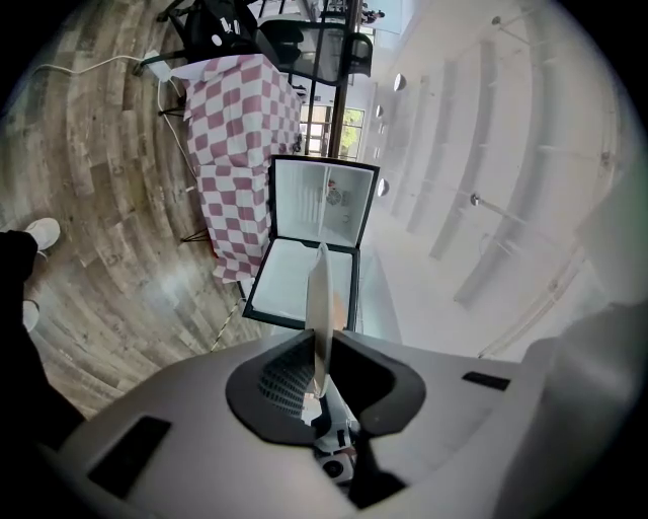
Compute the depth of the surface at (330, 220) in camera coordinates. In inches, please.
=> 36.6 in, roughly.
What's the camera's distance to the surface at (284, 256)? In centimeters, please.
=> Approximately 70.7 cm.
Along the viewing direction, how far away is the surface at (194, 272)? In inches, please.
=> It's about 41.8 in away.
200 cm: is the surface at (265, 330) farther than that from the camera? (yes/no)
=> Yes.
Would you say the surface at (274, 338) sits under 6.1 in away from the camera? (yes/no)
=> Yes.
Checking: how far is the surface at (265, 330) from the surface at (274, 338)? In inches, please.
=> Straight line: 128.6 in.
